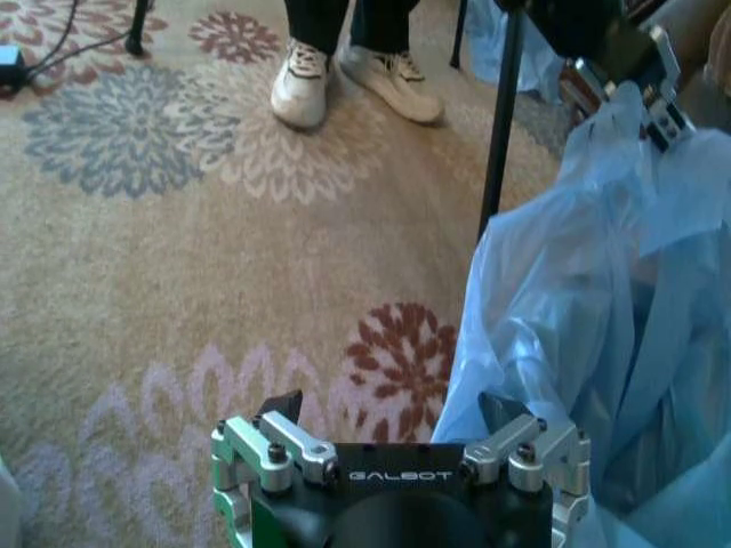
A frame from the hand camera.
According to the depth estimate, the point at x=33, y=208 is 522 millimetres from the camera.
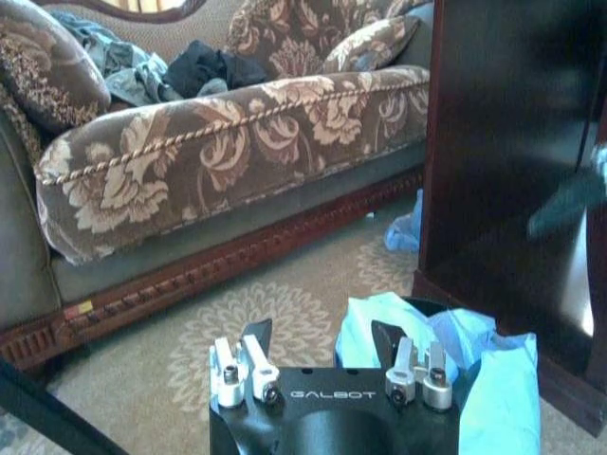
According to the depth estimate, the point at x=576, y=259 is 801 millimetres from the camera.
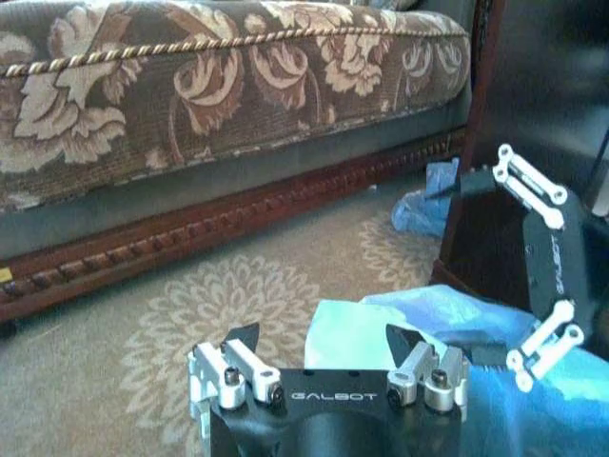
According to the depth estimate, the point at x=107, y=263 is 615 millimetres from the camera.
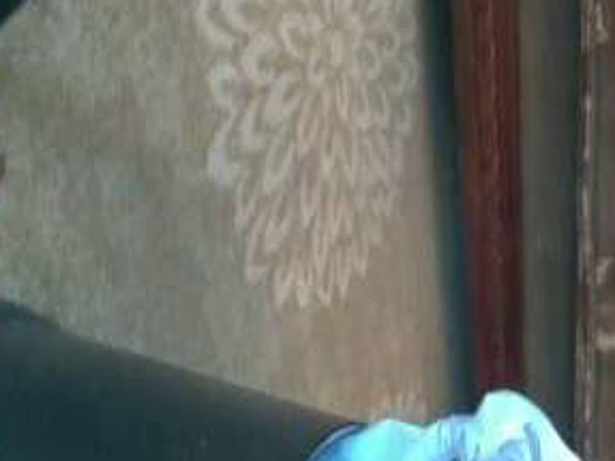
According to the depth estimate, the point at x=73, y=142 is 511 millimetres from the camera.
